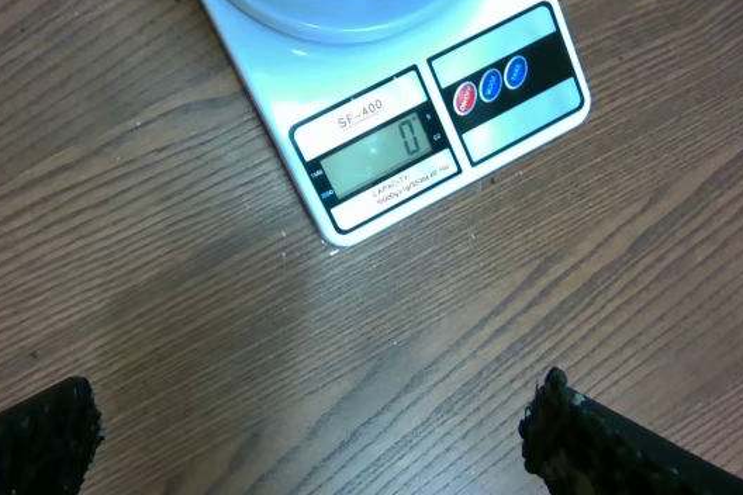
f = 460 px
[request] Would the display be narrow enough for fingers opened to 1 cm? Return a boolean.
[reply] false
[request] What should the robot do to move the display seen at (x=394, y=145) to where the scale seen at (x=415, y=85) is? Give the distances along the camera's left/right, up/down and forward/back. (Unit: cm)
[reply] right by 1.0; up by 2.8; back by 0.2
